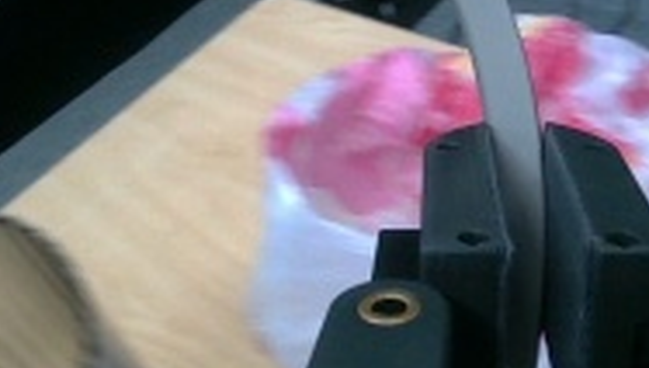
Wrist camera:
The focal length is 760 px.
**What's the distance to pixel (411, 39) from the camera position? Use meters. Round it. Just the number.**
0.70

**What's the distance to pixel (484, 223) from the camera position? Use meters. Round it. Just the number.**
0.08

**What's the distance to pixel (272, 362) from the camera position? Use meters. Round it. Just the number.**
0.51

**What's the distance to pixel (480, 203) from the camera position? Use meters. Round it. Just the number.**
0.08

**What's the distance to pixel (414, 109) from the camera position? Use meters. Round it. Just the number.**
0.39

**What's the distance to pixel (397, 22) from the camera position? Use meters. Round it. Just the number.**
1.75

